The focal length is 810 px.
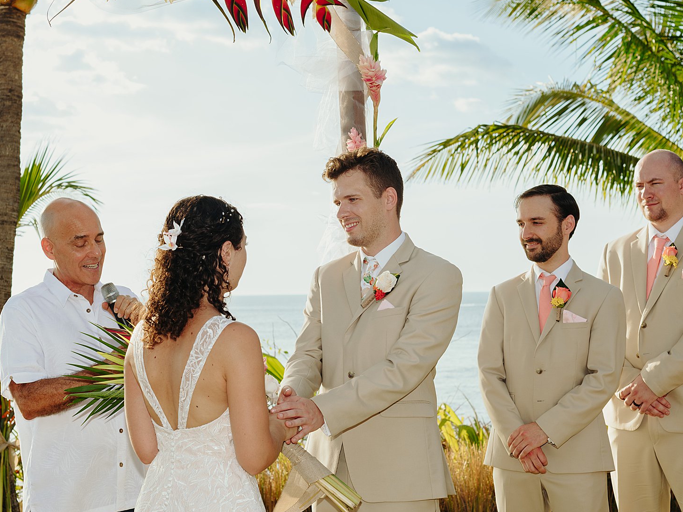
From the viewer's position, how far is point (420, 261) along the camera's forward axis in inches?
145

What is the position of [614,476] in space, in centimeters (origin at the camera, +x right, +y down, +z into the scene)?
(161, 131, 484)

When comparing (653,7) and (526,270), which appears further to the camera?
(653,7)

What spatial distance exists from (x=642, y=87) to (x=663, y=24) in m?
0.88

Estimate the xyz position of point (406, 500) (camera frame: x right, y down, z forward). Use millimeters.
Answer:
(277, 1037, 3451)

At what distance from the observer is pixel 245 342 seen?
272 centimetres

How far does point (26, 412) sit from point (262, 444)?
1.41 m

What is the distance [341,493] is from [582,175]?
9.49m

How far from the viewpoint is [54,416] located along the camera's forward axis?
370cm

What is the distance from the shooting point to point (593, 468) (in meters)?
4.04

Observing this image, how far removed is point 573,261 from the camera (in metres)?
4.42

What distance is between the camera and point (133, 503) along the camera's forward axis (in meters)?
3.81

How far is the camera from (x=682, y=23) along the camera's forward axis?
36.1 feet

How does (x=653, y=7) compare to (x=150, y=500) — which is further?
(x=653, y=7)

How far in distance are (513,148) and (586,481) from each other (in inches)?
323

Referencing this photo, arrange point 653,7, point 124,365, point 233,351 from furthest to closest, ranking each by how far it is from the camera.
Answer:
point 653,7
point 124,365
point 233,351

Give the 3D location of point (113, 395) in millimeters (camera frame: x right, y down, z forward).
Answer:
(-971, 592, 3445)

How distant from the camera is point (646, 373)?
4432 mm

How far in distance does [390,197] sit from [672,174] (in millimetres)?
1898

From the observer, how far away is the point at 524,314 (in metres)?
4.38

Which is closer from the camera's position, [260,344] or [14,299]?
[260,344]

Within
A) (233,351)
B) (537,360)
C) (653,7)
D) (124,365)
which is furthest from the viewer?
(653,7)

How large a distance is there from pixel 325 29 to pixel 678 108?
27.3ft
